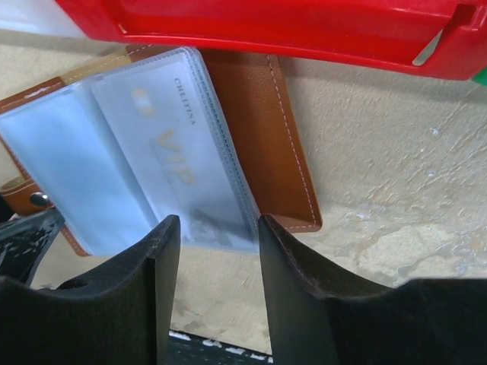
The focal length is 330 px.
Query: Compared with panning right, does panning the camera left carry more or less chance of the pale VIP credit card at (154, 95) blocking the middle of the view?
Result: more
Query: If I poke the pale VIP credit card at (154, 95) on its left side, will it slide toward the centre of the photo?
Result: yes
